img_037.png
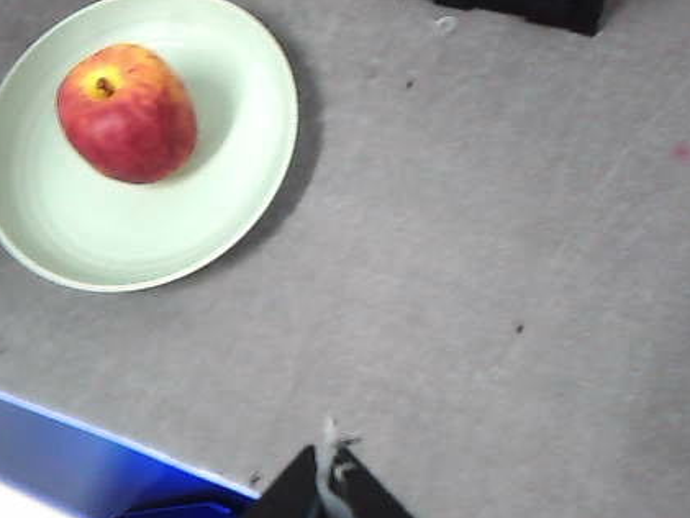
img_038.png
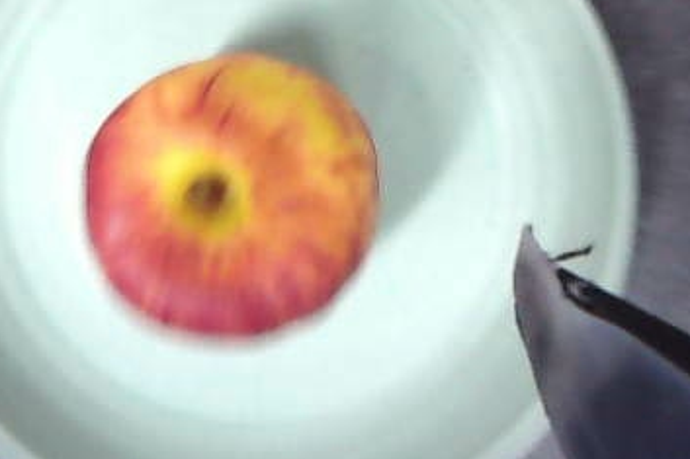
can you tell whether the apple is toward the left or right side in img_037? left
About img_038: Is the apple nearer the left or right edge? left
